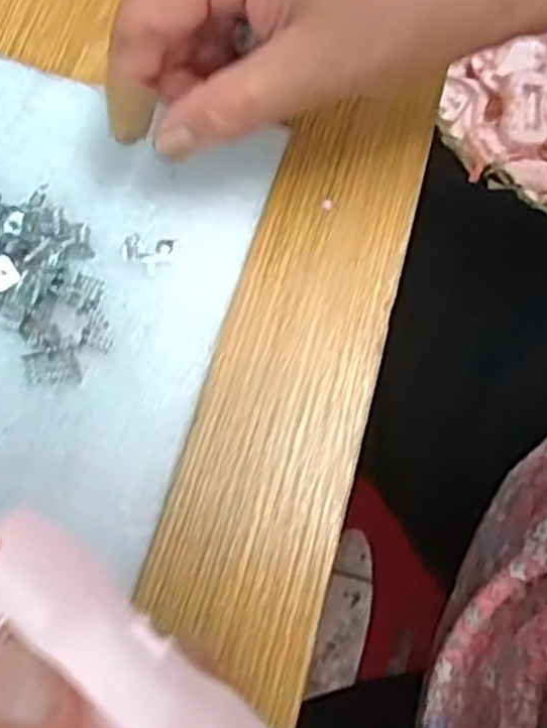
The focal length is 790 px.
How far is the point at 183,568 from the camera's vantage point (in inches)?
10.53

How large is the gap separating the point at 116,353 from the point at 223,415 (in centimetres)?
4.4

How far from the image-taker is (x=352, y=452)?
0.947 ft

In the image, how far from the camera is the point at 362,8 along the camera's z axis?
23.0 cm

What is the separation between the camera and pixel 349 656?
3.326 feet

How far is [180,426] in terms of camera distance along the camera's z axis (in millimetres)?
277

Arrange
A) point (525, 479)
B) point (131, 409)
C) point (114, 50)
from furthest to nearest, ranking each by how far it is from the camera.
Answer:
1. point (525, 479)
2. point (131, 409)
3. point (114, 50)

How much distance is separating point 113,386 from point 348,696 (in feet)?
0.95

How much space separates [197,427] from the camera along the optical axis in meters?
0.28

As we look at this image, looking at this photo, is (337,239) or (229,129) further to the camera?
(337,239)

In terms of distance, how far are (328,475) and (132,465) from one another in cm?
6.8

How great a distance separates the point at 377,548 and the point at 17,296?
0.45 m

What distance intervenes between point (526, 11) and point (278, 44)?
0.07m

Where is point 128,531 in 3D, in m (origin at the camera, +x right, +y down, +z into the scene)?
(-0.049, 0.055, 0.264)

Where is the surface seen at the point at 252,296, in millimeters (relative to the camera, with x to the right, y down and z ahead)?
(-9, -26, 300)

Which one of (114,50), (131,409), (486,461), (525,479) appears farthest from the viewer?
(486,461)

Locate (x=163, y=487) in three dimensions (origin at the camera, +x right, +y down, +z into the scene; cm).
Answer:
(-3.8, 4.1, 27.1)

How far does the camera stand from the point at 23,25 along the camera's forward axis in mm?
325

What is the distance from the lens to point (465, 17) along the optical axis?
0.24 meters

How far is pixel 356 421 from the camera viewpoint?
0.954 feet

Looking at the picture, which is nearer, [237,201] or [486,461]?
[237,201]

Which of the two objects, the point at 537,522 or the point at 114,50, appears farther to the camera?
the point at 537,522

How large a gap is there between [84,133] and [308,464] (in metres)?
0.15
